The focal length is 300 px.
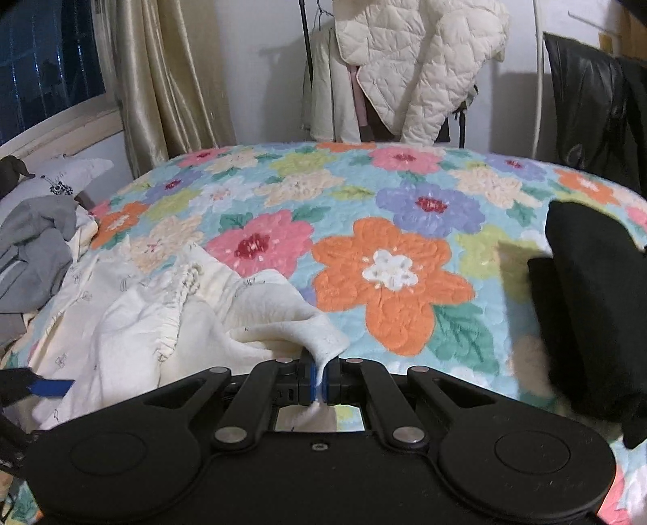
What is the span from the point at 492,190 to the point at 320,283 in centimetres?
34.7

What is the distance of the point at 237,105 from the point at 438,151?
43.74 inches

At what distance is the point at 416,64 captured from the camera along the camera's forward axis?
661 mm

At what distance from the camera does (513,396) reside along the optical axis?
184mm

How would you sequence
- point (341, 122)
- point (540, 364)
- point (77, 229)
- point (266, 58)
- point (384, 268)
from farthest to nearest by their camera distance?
point (266, 58)
point (341, 122)
point (77, 229)
point (384, 268)
point (540, 364)

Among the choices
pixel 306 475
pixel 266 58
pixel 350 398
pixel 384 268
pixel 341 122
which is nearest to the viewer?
pixel 306 475

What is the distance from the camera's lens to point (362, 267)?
31.2 cm

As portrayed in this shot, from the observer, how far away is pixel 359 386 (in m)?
0.091

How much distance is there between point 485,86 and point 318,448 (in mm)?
1280

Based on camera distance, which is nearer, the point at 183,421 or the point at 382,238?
the point at 183,421

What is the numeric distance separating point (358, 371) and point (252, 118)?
1493mm

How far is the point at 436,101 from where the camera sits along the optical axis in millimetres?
649

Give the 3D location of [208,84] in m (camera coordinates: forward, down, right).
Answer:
(0.996, -0.822, -0.458)

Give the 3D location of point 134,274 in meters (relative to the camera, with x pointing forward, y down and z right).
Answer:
(0.364, -0.010, -0.257)

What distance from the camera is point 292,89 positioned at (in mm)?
1151

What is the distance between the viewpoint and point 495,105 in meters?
0.872

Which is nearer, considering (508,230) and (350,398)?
(350,398)

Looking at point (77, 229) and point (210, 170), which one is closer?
point (77, 229)

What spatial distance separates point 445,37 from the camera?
0.533 metres

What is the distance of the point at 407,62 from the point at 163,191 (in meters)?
0.745

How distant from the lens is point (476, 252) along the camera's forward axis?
31.2 centimetres

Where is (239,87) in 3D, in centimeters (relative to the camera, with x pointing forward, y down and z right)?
(119.7, -93.9, -38.3)

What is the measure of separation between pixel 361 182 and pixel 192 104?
0.910 meters
